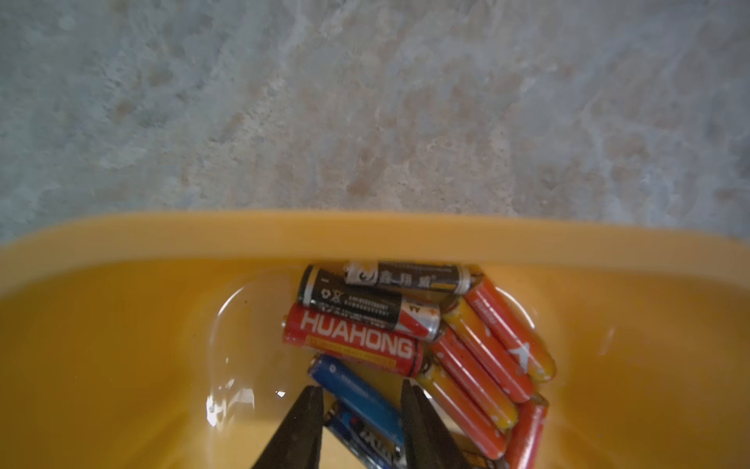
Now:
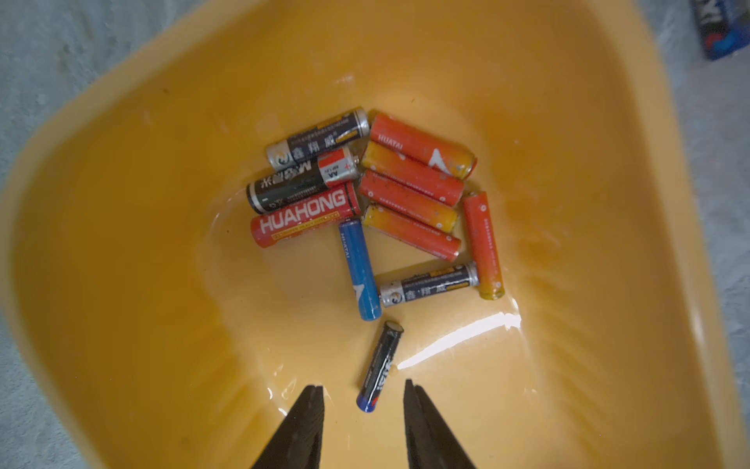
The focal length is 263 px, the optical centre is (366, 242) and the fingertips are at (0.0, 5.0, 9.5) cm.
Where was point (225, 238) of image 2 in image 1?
[238, 308]
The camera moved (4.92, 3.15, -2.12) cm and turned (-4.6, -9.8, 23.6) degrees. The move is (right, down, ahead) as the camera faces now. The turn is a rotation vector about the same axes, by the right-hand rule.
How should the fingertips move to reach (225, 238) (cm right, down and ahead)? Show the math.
Match in image 1: (238, 308)
Lens distortion: small
Without the rotation = (238, 308) rotated by (4.6, 9.8, -23.6) degrees = (320, 317)
Shift in x = 320 - 225 = 95 px
Pixels from centre = 320 - 366 = -46 px
Depth = (focal length * move right - pixels from centre * move ahead) / shift = (263 * 4.92 - (-46) * (-2.12)) / 95 = (1293.96 - 97.52) / 95 = 1196.44 / 95 = 12.6 cm
Right of the camera = (x - centre x) * depth / focal length = (225 - 366) * 12.6 / 263 = -6.8 cm
Down from the camera = (y - centre y) * depth / focal length = (238 - 242) * 12.6 / 263 = -0.2 cm
From the fingertips = (right, down, depth) - fingertips = (-6.8, -0.2, 12.6) - (0.0, 5.0, 9.5) = (-6.8, -5.2, 3.1) cm
Between the fingers? no
